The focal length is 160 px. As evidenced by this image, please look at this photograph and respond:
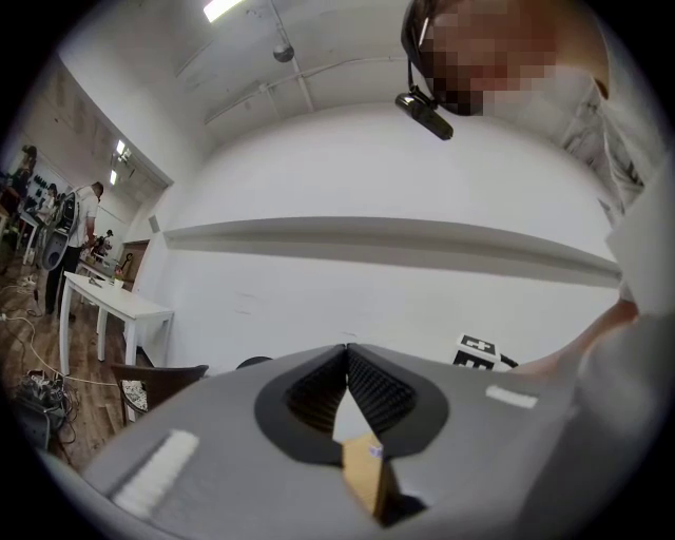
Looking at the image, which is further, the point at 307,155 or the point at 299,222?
the point at 307,155

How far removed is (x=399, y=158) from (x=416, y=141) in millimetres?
245

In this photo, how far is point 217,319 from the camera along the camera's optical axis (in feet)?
2.72

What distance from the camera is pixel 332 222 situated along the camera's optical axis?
29.04 inches

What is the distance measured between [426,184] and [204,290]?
5.053 ft

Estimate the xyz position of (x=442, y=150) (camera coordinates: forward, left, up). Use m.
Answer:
(0.731, -0.622, 0.729)

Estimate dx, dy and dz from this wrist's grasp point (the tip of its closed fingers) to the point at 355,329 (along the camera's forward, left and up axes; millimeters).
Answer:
(554, -60, -210)

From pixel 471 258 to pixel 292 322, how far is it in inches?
36.66

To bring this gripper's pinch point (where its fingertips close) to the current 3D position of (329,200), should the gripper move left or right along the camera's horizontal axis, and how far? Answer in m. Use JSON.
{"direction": "left", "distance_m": 0.060}

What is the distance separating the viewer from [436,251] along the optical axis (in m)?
0.70

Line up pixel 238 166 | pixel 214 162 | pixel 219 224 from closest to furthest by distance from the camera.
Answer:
pixel 219 224
pixel 238 166
pixel 214 162

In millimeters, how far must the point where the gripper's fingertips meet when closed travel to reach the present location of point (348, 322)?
601

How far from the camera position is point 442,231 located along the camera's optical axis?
2.081 ft

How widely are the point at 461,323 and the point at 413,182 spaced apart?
68.6 centimetres

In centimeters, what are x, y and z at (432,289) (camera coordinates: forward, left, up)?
(64.7, -41.3, -9.0)

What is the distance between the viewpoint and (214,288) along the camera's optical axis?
36.10 inches

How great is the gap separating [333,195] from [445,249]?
0.61 meters

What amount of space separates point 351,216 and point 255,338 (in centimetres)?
77.7

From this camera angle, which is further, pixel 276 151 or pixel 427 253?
pixel 276 151

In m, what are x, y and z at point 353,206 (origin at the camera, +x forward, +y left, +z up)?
(0.695, -0.062, 0.290)

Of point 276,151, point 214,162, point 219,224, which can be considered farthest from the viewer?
point 214,162

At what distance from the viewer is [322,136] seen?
3.319 ft

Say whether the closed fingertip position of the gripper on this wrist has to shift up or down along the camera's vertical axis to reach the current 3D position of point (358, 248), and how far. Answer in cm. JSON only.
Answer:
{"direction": "up", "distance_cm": 16.0}

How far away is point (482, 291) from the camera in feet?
1.92

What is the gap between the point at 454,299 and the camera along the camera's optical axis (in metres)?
0.61

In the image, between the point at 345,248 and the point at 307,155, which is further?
the point at 307,155

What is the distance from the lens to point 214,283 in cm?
93.3
